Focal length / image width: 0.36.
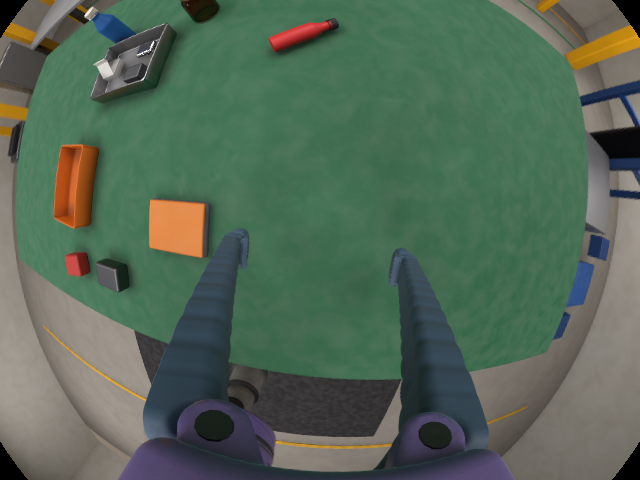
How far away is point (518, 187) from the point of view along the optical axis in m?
0.355

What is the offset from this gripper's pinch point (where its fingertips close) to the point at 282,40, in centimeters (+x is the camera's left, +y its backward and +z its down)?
(6.6, 1.6, -36.8)

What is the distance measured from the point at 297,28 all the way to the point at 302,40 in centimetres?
2.6

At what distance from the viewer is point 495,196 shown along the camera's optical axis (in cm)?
36.0

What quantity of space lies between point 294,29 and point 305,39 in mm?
29

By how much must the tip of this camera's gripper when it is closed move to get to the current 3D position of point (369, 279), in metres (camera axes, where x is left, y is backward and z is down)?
(-0.086, -0.086, 0.049)

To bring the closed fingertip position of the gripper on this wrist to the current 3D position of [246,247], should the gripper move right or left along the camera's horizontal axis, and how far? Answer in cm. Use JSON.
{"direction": "left", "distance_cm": 8.7}

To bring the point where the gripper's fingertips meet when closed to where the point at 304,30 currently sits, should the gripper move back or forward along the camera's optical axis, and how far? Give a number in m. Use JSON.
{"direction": "back", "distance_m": 0.021}

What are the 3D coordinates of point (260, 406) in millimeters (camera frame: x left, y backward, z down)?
(481, -1458, 1347)

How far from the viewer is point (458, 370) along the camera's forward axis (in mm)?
67

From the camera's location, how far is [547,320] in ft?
1.364

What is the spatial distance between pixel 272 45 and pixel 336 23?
12.7 centimetres

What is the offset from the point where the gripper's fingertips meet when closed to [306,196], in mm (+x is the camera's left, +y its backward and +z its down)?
(22, -62, -91)

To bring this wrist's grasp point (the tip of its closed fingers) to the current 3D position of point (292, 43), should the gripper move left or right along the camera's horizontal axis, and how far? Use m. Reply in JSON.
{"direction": "left", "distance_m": 0.049}

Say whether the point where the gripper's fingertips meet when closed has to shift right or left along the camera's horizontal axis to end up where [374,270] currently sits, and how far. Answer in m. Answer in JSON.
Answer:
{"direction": "right", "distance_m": 0.094}

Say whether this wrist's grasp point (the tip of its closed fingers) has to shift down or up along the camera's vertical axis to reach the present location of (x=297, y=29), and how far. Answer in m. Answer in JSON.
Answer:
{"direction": "up", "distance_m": 0.392}

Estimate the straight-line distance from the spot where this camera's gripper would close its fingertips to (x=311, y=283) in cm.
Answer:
10.4

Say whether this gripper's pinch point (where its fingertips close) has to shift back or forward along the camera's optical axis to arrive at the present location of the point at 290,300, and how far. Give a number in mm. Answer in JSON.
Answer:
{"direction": "forward", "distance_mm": 93}

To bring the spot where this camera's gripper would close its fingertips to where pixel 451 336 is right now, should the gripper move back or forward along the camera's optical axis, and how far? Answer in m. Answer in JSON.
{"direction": "back", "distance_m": 0.210}

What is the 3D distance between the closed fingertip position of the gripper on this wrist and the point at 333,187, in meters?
0.123
